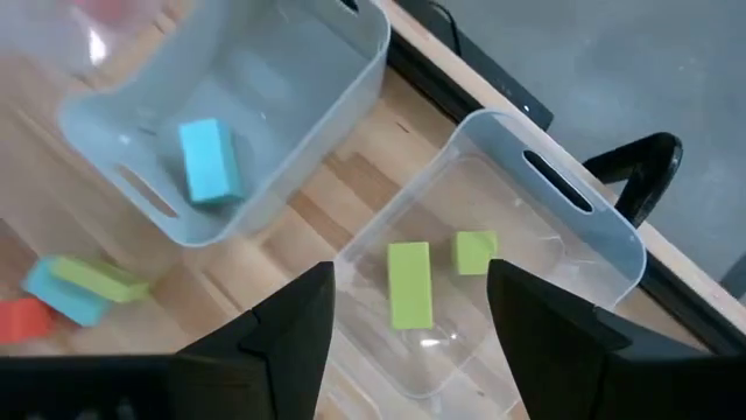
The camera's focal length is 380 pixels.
**Looking at the gripper, is the red block at pixel (25, 313) off to its left or its right? Tell me briefly.**
Hmm, left.

**In the wrist camera image, what side-to-side and up-down translation aligns the tool tip with the light blue block at pixel (82, 305)? Tell me briefly.**
About 0.250 m to the left and 0.120 m down.

**whats the distance to the green block at pixel (410, 287) from the gripper fingers
Tell me briefly.**
The green block at pixel (410, 287) is 0.163 m away.

